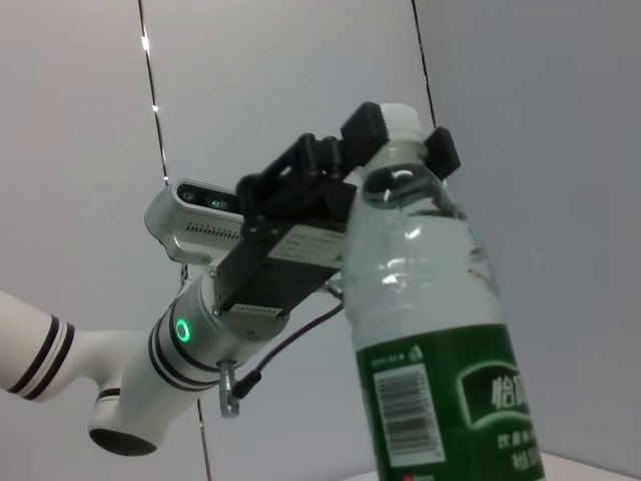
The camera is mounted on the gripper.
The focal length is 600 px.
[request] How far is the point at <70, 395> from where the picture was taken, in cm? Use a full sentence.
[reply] The range from the camera to the point at <70, 395> is 72.5cm.
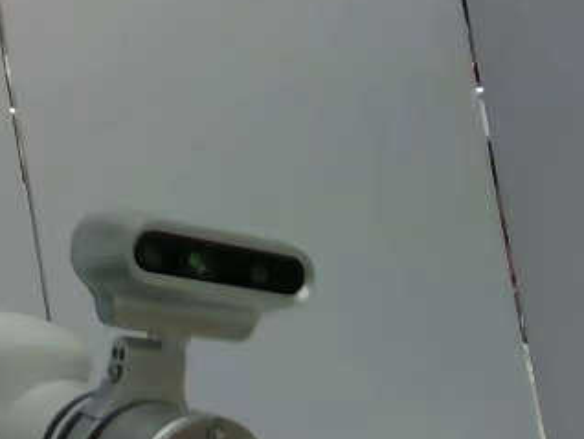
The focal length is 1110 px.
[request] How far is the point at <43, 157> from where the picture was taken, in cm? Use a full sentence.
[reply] The range from the camera to the point at <43, 157> is 86.2cm.
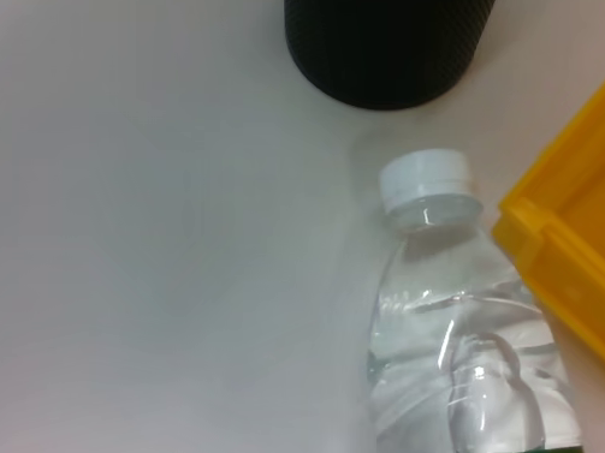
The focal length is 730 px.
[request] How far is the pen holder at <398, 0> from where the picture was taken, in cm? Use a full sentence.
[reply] The range from the camera to the pen holder at <398, 0> is 23.5cm.
